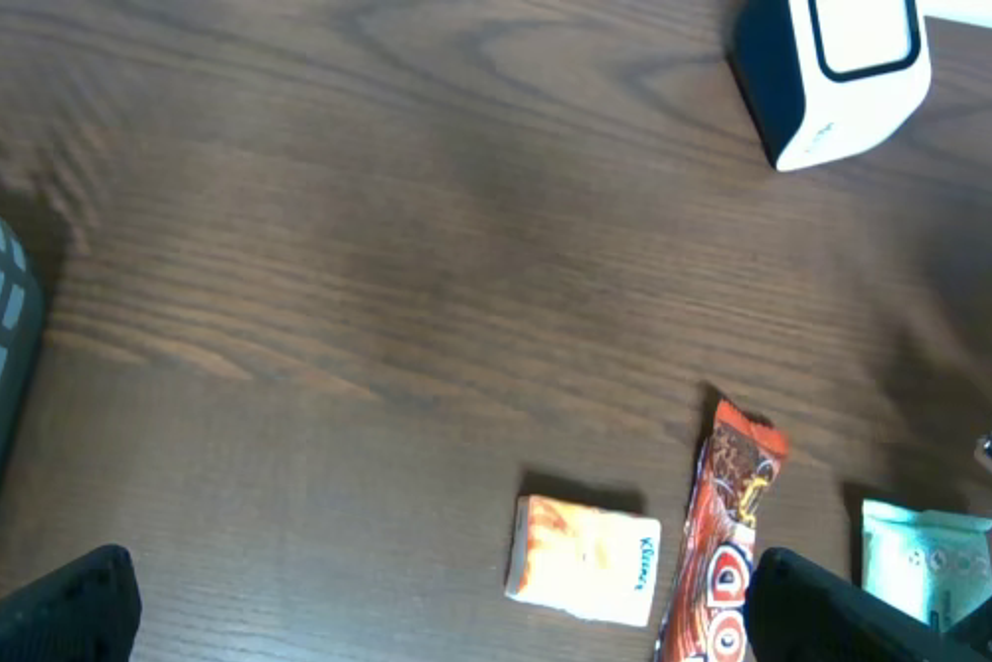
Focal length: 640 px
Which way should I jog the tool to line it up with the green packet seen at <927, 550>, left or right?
Right for the green packet seen at <927, 550>.
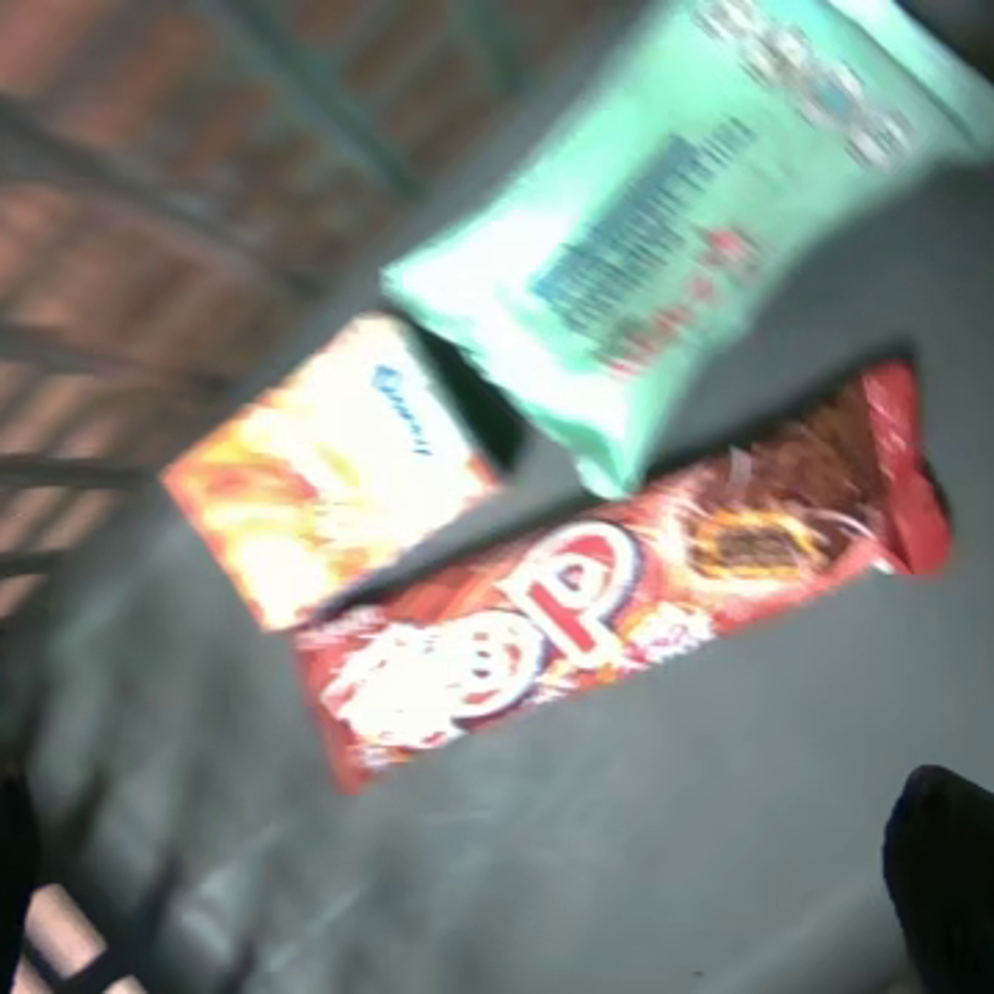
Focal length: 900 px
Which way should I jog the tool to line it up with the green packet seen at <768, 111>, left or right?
Right for the green packet seen at <768, 111>.
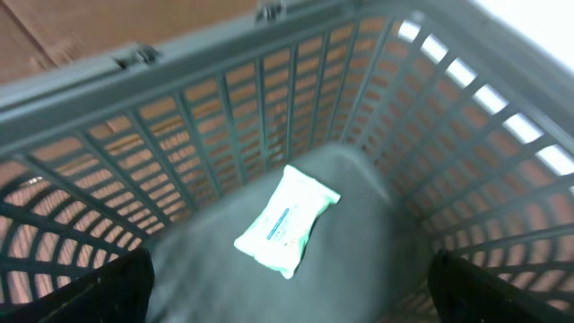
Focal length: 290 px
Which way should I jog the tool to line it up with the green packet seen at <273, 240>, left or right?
Left for the green packet seen at <273, 240>.
